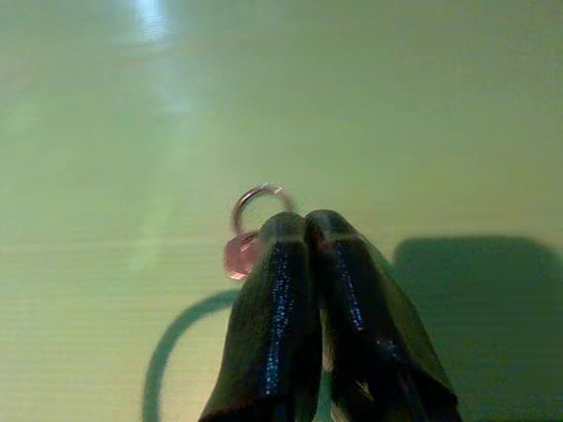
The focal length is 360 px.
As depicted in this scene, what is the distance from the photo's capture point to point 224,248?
12.9 cm

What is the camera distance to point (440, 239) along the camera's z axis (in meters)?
0.117

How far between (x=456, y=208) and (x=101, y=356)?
0.130 m

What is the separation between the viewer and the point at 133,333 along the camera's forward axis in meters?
0.121

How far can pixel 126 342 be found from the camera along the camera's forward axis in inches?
4.70

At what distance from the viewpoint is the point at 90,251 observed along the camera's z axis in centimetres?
14.1

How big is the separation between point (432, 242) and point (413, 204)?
1.5cm

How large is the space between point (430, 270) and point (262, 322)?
2.87 inches

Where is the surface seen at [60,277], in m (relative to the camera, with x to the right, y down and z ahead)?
(-0.088, 0.027, 0.138)

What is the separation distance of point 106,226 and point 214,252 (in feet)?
0.170

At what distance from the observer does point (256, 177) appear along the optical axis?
0.462 feet

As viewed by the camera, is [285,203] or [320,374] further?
[285,203]

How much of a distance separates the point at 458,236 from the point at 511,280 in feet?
0.062

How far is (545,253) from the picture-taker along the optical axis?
0.108m

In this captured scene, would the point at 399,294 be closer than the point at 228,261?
Yes

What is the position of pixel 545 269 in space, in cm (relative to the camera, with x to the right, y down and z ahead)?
(7.9, 1.8, 10.6)

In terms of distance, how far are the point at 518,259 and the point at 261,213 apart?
3.34 inches

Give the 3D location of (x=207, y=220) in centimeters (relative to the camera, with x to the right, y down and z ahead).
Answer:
(-2.9, 0.5, 13.6)

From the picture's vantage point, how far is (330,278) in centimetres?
7.1

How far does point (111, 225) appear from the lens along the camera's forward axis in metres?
0.146
